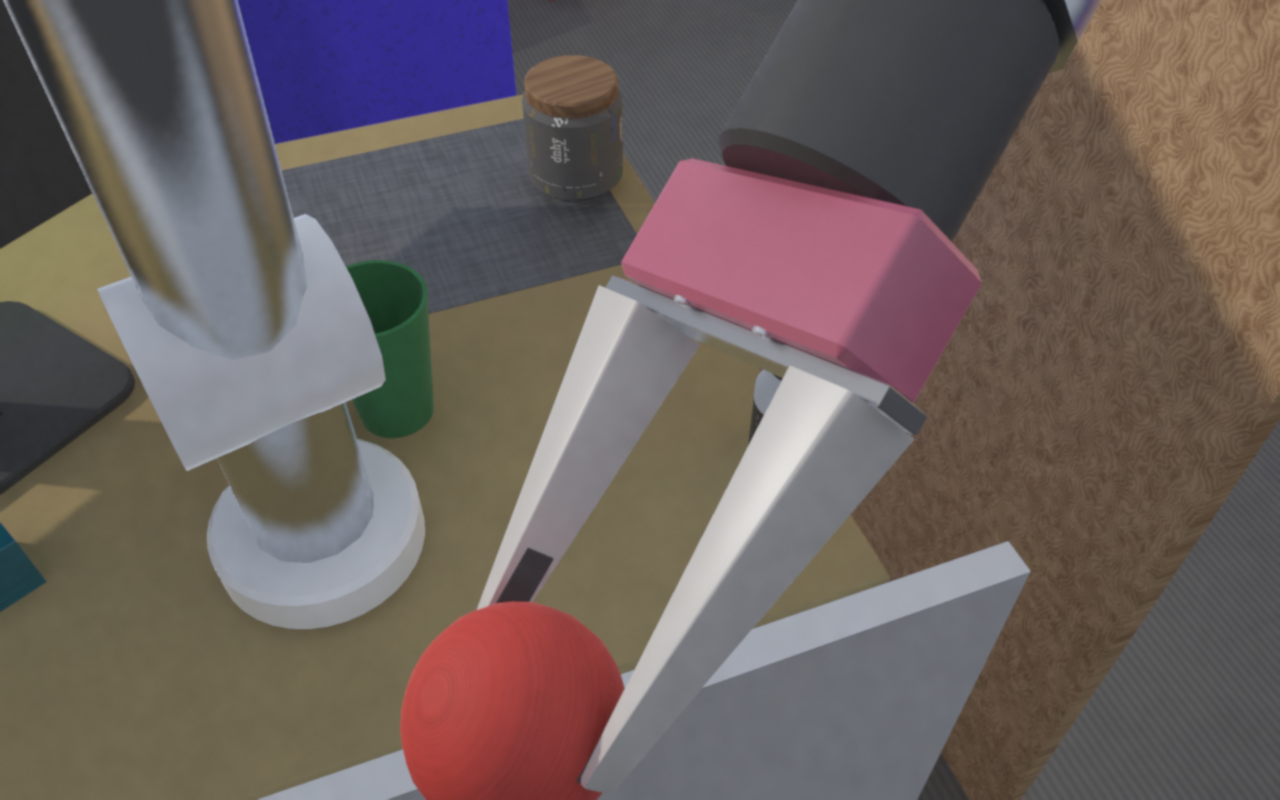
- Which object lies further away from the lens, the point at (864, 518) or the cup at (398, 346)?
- the point at (864, 518)
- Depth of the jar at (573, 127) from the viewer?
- 883 millimetres
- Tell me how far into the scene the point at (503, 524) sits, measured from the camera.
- 710 millimetres
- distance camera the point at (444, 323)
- 841 millimetres
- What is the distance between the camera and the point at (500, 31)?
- 1365 millimetres
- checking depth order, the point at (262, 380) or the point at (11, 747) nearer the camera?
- the point at (262, 380)
